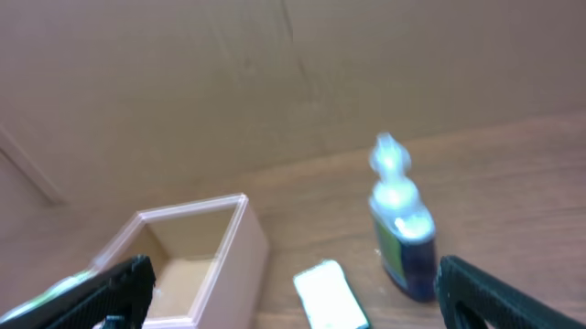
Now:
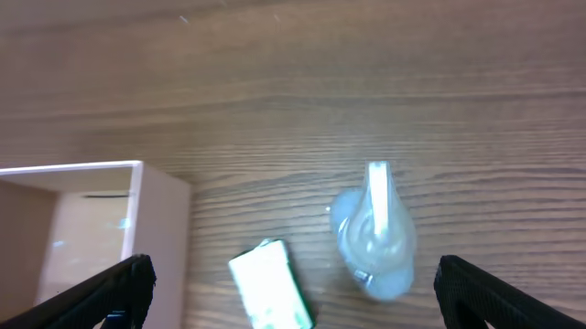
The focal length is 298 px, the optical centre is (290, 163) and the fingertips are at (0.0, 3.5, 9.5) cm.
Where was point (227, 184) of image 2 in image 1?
[297, 244]
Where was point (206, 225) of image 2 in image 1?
[277, 272]
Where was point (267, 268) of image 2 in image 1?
[327, 280]
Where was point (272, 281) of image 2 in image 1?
[331, 289]
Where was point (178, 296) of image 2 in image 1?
[246, 322]
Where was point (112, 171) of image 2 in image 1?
[219, 215]
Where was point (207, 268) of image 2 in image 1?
[274, 302]
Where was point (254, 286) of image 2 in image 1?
[315, 294]
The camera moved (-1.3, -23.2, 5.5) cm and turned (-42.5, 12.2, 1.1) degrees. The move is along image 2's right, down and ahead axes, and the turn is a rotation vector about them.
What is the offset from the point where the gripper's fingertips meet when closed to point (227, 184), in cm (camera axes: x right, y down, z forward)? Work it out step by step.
Match in image 1: (297, 244)
Lens distortion: small
Corrected for the turn = (297, 244) rotated by (42.5, -12.2, -1.1) degrees = (227, 8)
Parallax in y = 8 − 184 = -176 px
Pixels from centre = 8 − 163 = -155 px
Depth = (focal length × move down − pixels from centre × move ahead) / parallax = (298 × (-23.2) − (-155) × 5.5) / (-176) = (-6913.6 − (-852.5)) / (-176) = -6061.1 / (-176) = 34.4 cm
Right of the camera = (x − centre x) × depth / focal length = (227 − 290) × 34.4 / 298 = -7.3 cm
Down from the camera = (y − centre y) × depth / focal length = (184 − 163) × 34.4 / 298 = 2.4 cm
Offset = (right, down, depth) − fingertips = (-7.3, 2.4, 34.4) − (0.0, 3.5, 9.5) = (-7.3, -1.1, 24.9) cm
Would closing now pinch that exact spot? no
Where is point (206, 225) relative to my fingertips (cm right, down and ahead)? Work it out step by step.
Match in image 1: (277, 272)
Lens distortion: small
Corrected for the turn = (277, 272) rotated by (42.5, -12.2, -1.1) degrees = (208, 40)
Parallax in y = 40 − 225 = -185 px
Pixels from centre = 40 − 163 = -123 px
Depth = (focal length × move down − pixels from centre × move ahead) / parallax = (298 × (-23.2) − (-123) × 5.5) / (-185) = (-6913.6 − (-676.5)) / (-185) = -6237.1 / (-185) = 33.7 cm
Right of the camera = (x − centre x) × depth / focal length = (206 − 290) × 33.7 / 298 = -9.5 cm
Down from the camera = (y − centre y) × depth / focal length = (225 − 163) × 33.7 / 298 = 7.0 cm
Offset = (right, down, depth) − fingertips = (-9.5, 7.0, 33.7) − (0.0, 3.5, 9.5) = (-9.5, 3.5, 24.2) cm
Would closing now pinch that exact spot? no
